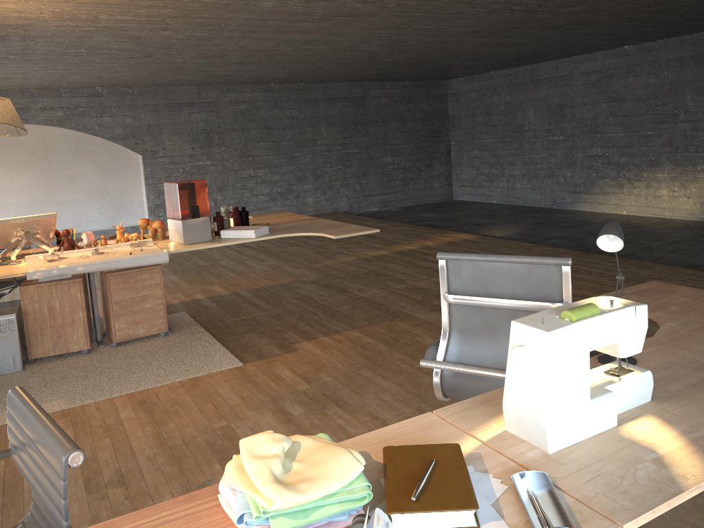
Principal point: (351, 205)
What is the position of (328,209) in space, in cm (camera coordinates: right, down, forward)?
(-45, 8, 1194)

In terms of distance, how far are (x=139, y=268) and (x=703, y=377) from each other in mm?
3859

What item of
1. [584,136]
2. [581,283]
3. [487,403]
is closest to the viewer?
[487,403]

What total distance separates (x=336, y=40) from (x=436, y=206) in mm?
6202

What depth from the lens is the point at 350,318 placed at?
4822 millimetres

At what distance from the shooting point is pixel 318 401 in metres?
3.34

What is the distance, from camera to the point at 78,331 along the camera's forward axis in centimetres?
432

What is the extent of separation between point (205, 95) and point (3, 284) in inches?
256

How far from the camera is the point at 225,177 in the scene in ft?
35.8

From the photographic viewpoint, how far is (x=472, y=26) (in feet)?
21.3

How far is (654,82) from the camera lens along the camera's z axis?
29.3ft

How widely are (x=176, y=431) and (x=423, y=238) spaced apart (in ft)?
18.1

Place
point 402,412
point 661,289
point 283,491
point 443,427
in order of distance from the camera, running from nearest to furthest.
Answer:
point 283,491
point 443,427
point 661,289
point 402,412

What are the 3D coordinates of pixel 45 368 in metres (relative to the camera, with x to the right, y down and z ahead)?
(-2.09, 1.12, 4.14)

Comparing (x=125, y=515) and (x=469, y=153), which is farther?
(x=469, y=153)

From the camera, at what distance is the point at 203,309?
542 centimetres

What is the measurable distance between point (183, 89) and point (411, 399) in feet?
27.7

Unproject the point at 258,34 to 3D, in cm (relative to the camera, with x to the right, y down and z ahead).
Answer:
(-93, -171, 608)

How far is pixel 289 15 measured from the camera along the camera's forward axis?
5.26 m

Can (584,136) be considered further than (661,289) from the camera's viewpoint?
Yes

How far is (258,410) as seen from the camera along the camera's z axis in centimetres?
328

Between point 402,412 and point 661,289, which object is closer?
point 661,289

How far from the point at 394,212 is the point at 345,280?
5.90 m
